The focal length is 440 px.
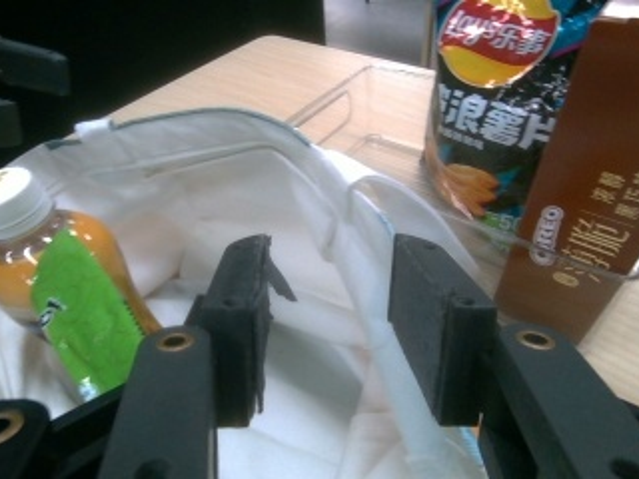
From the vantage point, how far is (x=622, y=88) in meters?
0.172

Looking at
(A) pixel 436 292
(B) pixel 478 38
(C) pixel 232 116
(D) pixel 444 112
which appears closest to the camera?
(A) pixel 436 292

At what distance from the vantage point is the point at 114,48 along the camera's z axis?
3.979 feet

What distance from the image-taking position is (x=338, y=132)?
1.576 feet

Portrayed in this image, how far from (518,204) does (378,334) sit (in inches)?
6.24

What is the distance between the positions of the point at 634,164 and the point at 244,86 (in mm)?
495

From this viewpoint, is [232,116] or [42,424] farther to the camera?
[232,116]

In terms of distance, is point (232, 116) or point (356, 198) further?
point (232, 116)

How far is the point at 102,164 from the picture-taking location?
274 mm

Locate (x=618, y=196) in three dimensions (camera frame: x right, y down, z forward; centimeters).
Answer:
(13.1, -1.9, 19.8)

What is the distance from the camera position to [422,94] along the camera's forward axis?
1.705 feet

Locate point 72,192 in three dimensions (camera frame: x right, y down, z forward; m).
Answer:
(-0.173, -0.033, 0.293)

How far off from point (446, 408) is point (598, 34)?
0.156m

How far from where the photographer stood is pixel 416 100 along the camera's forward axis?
51.2 centimetres

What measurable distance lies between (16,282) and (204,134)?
0.118 meters

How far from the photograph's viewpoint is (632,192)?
0.194 meters

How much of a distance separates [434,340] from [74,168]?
283 millimetres

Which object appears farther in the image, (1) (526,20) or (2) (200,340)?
(1) (526,20)

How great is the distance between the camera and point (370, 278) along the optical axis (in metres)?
0.194

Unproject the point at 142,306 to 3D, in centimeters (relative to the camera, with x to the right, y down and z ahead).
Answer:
(-10.3, 3.9, 24.6)

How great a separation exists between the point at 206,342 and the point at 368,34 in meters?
2.440

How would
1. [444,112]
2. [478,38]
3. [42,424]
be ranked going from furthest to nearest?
[444,112] → [478,38] → [42,424]

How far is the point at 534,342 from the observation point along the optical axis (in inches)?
2.80
